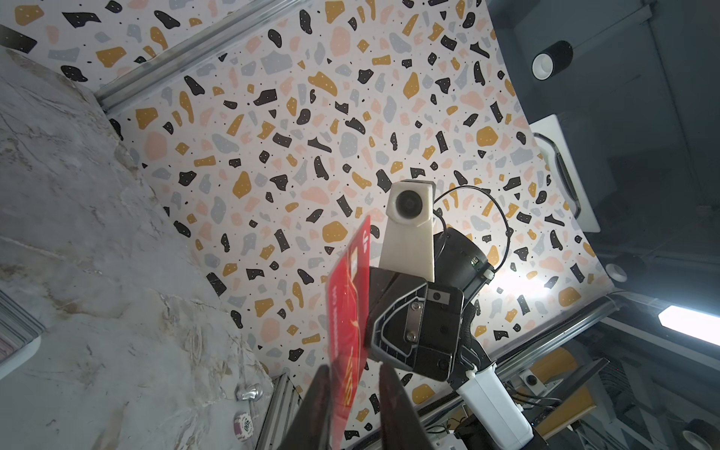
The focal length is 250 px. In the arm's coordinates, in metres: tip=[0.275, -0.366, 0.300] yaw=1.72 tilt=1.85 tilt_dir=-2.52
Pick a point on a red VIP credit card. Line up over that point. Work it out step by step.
Red VIP credit card: at (343, 324)
Where the gripper would land: (347, 383)
Error right in the image ≈ -0.019 m
Error up in the image ≈ -0.003 m
Image right, in the arm's axes = (cos(yaw), sin(yaw)) = (cos(1.72), sin(1.72)) = (-0.149, 0.989)
Image up, in the arm's axes = (-sin(yaw), cos(yaw)) = (-0.989, -0.149)
Move = error right · image right + error up · image up = -0.019 · (-0.149, 0.989) + (-0.003) · (-0.989, -0.149) = (0.006, -0.018) m
New position = tip + move = (0.275, -0.366) + (0.006, -0.018) = (0.281, -0.384) m
Length of the move = √(0.006² + (-0.018)²) = 0.019 m
Lined up to begin with (within 0.02 m)? 0.019 < 0.02, so yes
